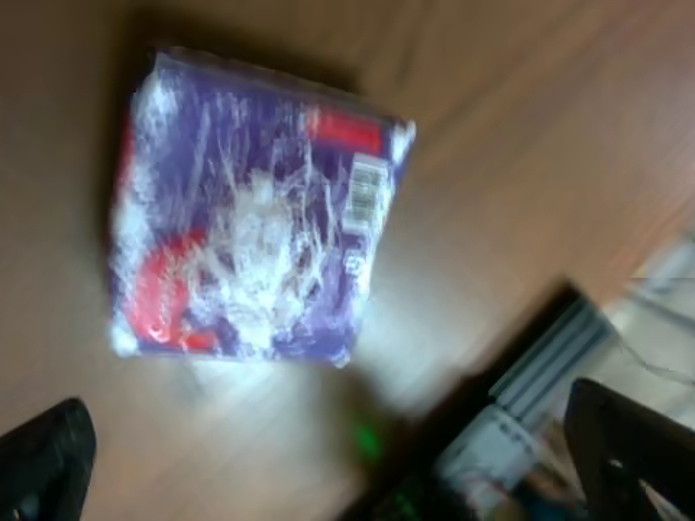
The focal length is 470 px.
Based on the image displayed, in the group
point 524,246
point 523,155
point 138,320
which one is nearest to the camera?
point 138,320

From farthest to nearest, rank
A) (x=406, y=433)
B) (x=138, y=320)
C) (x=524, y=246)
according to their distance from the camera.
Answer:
(x=406, y=433), (x=524, y=246), (x=138, y=320)

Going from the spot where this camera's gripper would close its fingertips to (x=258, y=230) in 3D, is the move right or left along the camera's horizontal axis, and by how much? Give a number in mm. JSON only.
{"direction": "left", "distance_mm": 29}

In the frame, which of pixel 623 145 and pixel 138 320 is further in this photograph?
pixel 623 145

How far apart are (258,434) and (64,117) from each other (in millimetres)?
221

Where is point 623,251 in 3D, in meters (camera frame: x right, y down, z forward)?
(0.218, -0.007, 0.385)

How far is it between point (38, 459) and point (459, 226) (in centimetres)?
27.4

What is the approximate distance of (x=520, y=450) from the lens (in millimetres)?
381

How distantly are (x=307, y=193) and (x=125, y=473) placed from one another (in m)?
0.219

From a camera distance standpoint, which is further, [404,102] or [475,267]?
[475,267]

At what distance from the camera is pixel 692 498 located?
0.069 metres

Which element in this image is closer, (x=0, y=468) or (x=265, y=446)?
(x=0, y=468)

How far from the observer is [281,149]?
182 mm

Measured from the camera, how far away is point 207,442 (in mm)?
295

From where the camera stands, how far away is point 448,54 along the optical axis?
0.870 ft

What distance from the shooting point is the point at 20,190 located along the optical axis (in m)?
0.205

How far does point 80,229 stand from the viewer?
0.221m

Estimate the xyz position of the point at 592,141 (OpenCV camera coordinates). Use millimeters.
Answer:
(167, -82, 330)

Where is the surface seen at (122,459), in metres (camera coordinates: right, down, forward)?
(-0.137, 0.121, 0.276)

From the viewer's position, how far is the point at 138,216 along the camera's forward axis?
0.562 ft

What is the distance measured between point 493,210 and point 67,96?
253mm

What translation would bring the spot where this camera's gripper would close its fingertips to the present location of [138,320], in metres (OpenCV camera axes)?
(-0.077, -0.010, 0.087)

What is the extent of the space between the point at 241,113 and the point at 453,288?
0.677 feet

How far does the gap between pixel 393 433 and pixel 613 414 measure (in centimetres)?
29.3

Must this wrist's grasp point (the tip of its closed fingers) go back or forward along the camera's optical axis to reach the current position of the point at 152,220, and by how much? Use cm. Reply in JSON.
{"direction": "forward", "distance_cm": 7.8}

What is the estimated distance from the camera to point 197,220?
177 millimetres

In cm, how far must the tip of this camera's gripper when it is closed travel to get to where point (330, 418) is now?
24.6
